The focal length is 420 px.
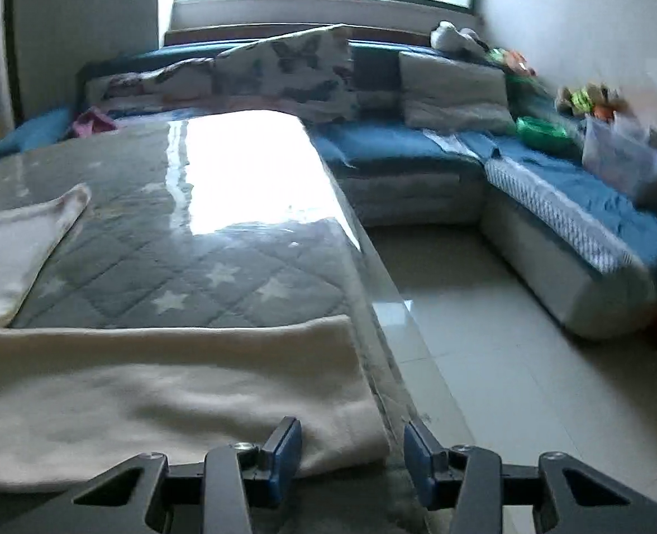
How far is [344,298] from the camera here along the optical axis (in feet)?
0.81

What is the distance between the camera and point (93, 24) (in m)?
1.47

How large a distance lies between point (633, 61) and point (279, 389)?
6.864 feet

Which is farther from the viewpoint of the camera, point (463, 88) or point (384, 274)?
point (463, 88)

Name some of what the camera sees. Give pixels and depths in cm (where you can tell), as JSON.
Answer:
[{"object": "low blue corner sofa", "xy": [547, 176], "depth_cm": 136.9}, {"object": "table", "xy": [238, 210], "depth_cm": 33.7}, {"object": "clear plastic box", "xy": [622, 156]}, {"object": "green bowl", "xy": [540, 129], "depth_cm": 165.0}]

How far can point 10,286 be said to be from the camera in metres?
0.24

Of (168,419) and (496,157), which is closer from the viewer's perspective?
(168,419)

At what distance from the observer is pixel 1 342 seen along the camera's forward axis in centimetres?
17.3

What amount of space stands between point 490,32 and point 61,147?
2.70 meters

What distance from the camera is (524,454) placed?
852 millimetres

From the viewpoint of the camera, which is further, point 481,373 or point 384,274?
point 481,373

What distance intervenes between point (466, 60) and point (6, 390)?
227.0 centimetres

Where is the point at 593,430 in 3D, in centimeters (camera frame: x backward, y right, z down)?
(-90.1, 72.7, 42.4)

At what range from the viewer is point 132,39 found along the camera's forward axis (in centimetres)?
159.1

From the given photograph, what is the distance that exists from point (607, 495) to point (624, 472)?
1.13m

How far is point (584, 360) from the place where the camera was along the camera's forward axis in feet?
3.67

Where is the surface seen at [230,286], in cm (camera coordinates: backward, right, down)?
(-25.3, -6.1, 1.1)

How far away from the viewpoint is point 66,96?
1.60 m
